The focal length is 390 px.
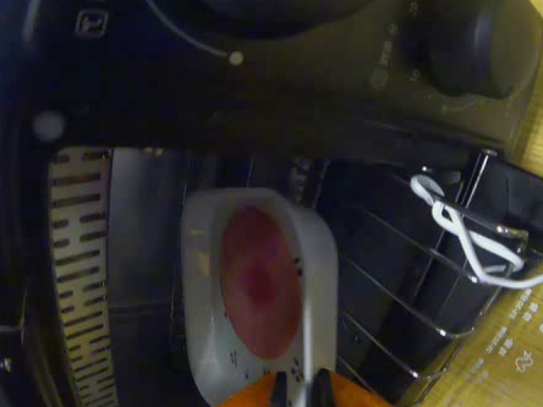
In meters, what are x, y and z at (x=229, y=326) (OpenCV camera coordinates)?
(-0.022, 0.071, 0.188)

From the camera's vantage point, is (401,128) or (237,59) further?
(401,128)

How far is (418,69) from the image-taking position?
8.9 cm

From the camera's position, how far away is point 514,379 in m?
0.126

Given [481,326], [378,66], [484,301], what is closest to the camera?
[378,66]

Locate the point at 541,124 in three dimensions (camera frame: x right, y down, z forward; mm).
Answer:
(113, -40, 135)

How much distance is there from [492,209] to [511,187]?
1.1 centimetres

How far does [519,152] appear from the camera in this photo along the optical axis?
144 mm

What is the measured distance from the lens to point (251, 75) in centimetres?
7.2

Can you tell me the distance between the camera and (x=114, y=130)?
0.066 meters

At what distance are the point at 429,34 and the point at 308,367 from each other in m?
0.127

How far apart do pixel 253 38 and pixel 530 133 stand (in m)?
0.134

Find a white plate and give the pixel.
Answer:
[212, 318]

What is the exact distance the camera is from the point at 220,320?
0.638 ft

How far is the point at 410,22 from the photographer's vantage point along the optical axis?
0.081 metres

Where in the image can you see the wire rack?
[412,287]

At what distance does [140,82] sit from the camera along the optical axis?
0.064 m

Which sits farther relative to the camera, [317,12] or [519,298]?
[519,298]

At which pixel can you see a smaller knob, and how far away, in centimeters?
(478,37), 7.4 centimeters

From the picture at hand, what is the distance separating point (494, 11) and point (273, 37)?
0.055 metres

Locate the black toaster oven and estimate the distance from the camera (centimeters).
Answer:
[1, 73], 5.2 centimeters
